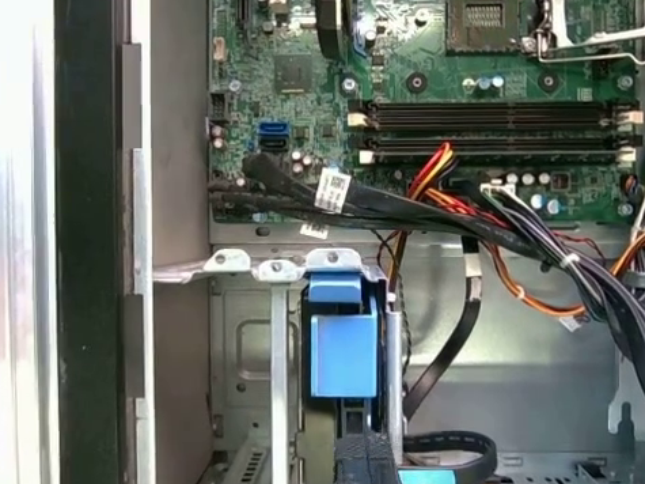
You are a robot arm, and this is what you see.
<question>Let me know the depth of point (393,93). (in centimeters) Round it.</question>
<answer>31 cm</answer>
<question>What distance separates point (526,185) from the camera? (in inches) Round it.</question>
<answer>12 in</answer>
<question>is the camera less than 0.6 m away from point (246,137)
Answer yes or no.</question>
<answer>yes</answer>
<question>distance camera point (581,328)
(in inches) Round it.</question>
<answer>13 in</answer>
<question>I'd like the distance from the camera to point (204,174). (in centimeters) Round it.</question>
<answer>31 cm</answer>
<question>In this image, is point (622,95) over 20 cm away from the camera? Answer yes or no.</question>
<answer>yes</answer>
